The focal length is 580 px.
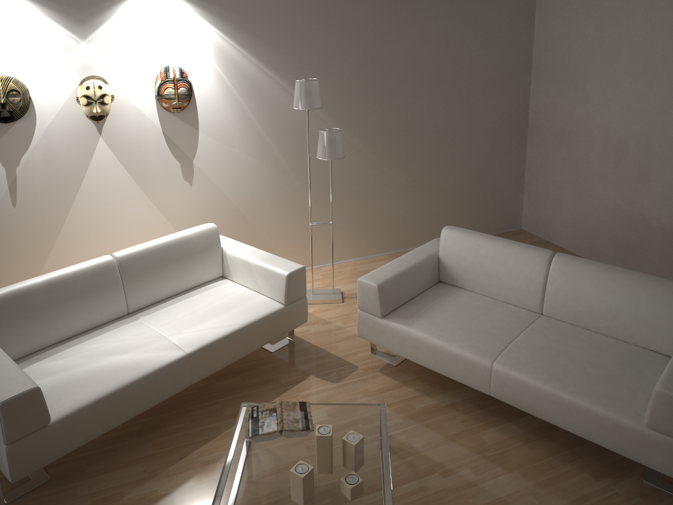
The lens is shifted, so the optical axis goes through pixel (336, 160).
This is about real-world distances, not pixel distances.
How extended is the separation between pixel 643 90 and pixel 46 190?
4.40 meters

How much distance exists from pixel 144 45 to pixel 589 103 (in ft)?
11.7

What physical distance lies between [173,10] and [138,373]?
96.2 inches

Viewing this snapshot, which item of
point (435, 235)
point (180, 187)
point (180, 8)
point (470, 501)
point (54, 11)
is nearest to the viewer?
point (470, 501)

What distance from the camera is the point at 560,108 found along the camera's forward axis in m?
5.13

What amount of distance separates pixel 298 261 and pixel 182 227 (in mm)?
1026

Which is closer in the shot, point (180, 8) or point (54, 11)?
point (54, 11)

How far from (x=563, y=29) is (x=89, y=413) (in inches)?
179

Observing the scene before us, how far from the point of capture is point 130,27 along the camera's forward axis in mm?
3967

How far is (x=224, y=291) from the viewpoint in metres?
3.65

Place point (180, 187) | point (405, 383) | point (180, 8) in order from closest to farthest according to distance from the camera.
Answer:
1. point (405, 383)
2. point (180, 8)
3. point (180, 187)

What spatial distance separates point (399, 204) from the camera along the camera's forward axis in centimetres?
515

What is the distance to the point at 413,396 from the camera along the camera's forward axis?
3.23m

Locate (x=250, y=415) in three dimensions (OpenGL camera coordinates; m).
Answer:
(-0.40, -1.18, -2.67)

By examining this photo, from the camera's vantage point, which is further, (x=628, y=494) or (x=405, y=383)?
(x=405, y=383)

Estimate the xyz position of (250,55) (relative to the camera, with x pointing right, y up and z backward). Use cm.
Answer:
(-65, 79, -434)

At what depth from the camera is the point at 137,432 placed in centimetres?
298

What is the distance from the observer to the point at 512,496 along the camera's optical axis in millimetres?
2548

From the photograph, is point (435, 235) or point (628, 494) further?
point (435, 235)

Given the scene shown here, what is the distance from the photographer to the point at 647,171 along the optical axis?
173 inches

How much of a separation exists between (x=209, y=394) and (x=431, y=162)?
2807mm

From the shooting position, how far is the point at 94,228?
4.16 m

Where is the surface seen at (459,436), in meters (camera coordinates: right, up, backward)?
(0.62, -1.40, -2.92)
